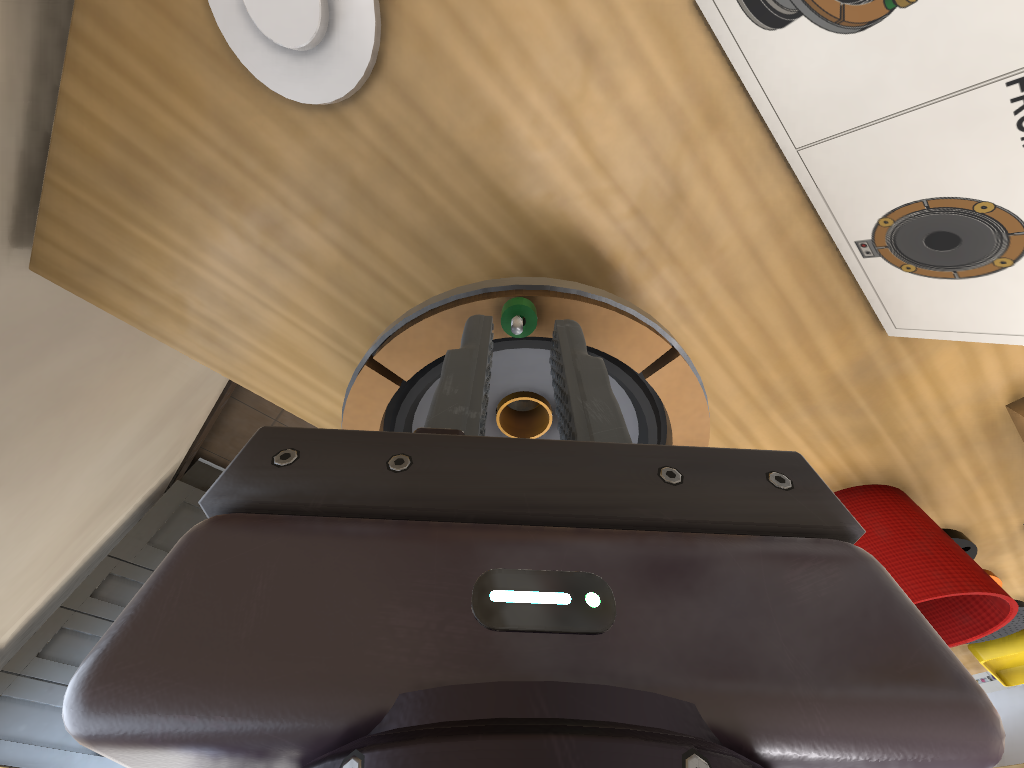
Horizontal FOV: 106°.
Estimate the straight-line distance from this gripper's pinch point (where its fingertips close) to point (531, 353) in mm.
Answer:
46

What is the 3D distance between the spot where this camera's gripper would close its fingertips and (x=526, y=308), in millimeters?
13

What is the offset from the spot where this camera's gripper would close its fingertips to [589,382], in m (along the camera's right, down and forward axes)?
(0.020, 0.019, -0.044)

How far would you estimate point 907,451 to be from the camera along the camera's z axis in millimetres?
363

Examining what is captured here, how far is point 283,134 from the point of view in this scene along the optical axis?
0.225 m

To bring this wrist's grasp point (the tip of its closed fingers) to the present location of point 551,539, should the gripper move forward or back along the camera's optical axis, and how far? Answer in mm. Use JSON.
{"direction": "back", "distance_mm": 103}

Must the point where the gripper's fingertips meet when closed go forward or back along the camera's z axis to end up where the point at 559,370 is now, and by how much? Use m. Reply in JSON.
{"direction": "back", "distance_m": 0.028}

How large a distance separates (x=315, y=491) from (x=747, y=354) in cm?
32.7

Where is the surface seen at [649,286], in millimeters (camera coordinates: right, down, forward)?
(97, -69, 275)

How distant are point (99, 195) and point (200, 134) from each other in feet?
0.282

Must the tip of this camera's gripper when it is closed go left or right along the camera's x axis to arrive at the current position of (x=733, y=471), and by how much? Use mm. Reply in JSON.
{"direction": "right", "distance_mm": 38}

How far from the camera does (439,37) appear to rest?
200 mm

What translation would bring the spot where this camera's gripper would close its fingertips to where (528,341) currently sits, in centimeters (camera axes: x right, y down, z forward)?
(0.4, -0.2, 2.9)

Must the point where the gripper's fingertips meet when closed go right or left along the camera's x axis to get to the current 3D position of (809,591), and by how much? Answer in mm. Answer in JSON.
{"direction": "right", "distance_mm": 38}

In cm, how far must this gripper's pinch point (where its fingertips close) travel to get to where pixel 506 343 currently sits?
3.1

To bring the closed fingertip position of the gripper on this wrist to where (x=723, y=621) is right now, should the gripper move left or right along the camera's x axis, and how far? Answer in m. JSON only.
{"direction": "right", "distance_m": 0.023}

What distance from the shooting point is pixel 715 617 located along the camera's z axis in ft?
0.168

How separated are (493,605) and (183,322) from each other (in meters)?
0.357

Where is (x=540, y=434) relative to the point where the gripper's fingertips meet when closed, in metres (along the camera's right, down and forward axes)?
(0.016, 0.054, 0.108)

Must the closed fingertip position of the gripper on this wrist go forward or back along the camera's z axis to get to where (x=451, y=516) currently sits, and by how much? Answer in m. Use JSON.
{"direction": "back", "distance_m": 0.099}
